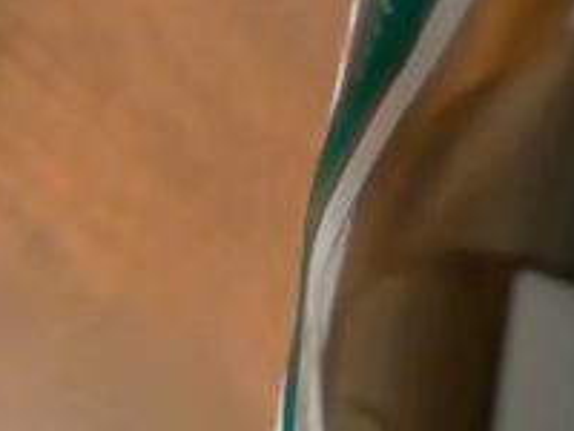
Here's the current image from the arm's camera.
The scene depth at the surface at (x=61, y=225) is 402 mm.
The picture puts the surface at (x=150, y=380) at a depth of 379 mm.
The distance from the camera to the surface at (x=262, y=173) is 413 mm.
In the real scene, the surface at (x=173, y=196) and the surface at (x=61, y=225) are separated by 48 mm, point to point.
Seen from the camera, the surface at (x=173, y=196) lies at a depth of 408 mm.
